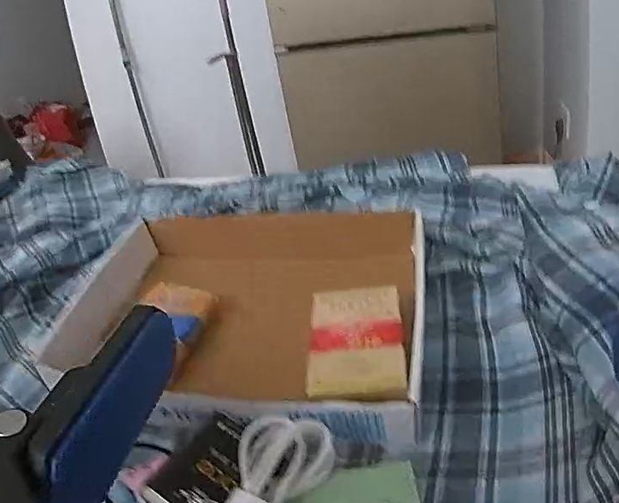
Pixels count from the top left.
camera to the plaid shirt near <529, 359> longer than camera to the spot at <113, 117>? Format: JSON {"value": false}
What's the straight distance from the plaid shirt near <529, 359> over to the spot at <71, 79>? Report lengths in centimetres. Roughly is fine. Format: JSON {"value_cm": 378}
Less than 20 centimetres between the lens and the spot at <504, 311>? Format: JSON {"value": false}
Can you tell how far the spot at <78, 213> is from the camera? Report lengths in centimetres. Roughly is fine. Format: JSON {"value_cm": 55}
